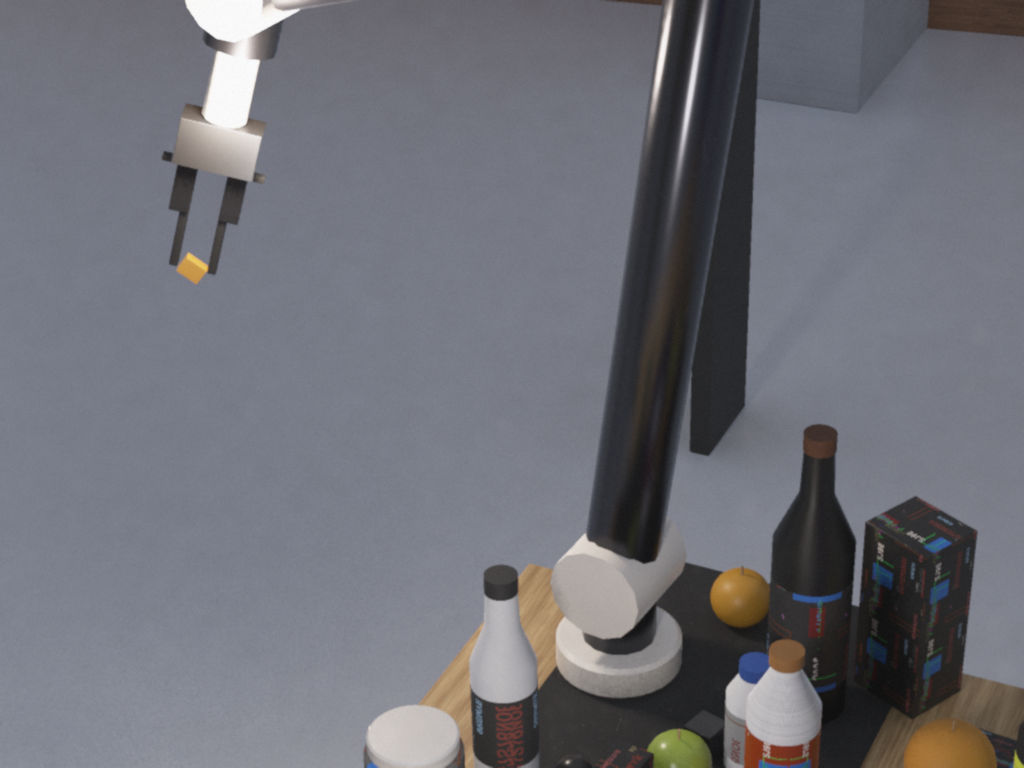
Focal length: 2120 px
The z-distance from the camera to the bottle seen at (503, 680) is 6.0 ft.
The distance separating point (38, 707) and the box seen at (914, 606) is roughly 4.9 ft.
Weighing point (337, 143) against the box seen at (914, 606) for camera distance, the nearer is the box seen at (914, 606).
Between point (954, 601) and point (38, 707), the one closer to the camera is point (954, 601).
Of point (970, 751) and point (74, 689), the camera is farther from point (74, 689).
